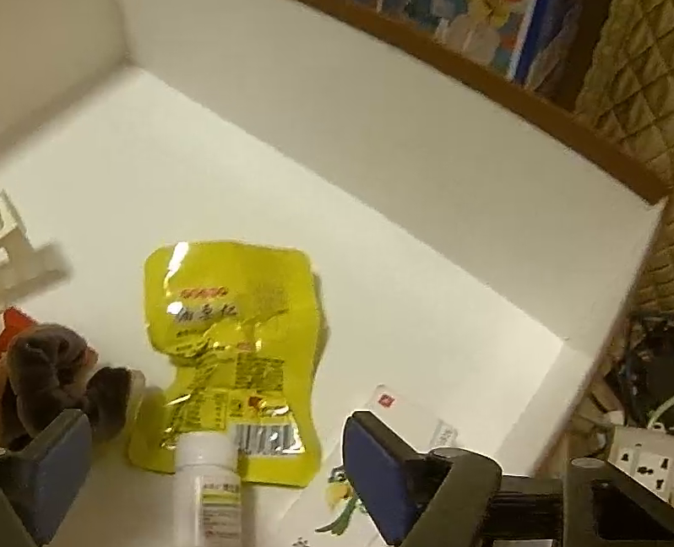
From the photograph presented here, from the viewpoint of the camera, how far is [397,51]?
260 millimetres

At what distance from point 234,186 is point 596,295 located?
0.201 metres

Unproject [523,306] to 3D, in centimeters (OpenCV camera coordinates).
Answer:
(9.6, 1.7, 31.4)

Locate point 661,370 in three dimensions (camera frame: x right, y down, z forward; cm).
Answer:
(38.2, 10.9, 66.1)

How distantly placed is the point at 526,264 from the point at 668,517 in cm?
22.6

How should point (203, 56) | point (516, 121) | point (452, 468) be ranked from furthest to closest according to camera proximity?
point (203, 56) > point (516, 121) > point (452, 468)

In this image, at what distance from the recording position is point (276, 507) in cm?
24.8

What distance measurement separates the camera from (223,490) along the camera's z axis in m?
0.229

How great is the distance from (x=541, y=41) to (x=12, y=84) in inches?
12.68

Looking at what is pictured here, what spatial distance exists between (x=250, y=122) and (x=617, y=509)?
322mm

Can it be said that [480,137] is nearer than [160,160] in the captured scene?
Yes

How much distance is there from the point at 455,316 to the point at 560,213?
79 millimetres

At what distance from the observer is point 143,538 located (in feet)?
0.772

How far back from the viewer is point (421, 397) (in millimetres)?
287

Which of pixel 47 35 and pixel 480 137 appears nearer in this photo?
pixel 480 137

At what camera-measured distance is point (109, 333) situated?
11.36 inches

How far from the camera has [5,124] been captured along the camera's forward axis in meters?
0.347

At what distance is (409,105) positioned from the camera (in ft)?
0.909

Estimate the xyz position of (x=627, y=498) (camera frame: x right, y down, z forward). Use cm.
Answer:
(4.3, 3.1, 8.0)

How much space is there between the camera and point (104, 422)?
231 millimetres

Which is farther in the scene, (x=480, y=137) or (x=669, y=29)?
(x=669, y=29)

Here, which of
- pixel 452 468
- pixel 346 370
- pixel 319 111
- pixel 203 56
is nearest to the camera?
pixel 452 468

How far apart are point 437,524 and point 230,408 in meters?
0.196
